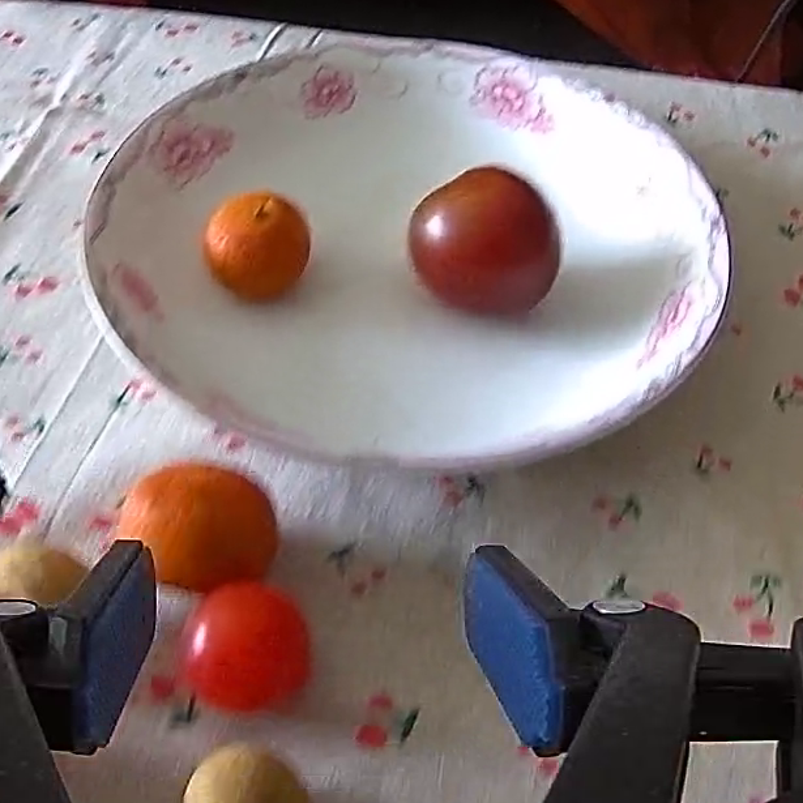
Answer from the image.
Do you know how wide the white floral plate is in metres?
0.172 m, roughly.
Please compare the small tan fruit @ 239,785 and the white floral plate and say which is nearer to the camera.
The small tan fruit is in front.
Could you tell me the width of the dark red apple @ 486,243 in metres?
I'd put it at 0.041 m.
